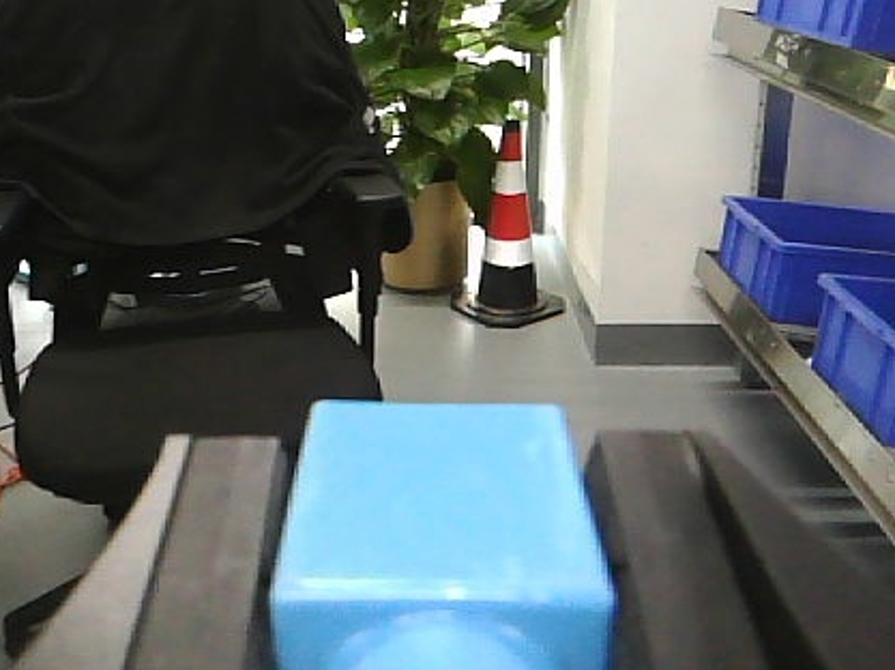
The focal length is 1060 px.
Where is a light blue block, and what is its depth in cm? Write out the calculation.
Position in the image: (445, 600)
Edge pixels: (273, 587), (610, 587)
Span in pixels = 610 − 273 = 337 px
Actual span ≈ 2.7 cm
Distance = focal length × actual span / span in pixels = 1060 × 2.7 / 337 = 8.5 cm
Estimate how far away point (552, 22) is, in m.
2.769
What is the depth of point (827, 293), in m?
1.726
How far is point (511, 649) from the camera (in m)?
0.081
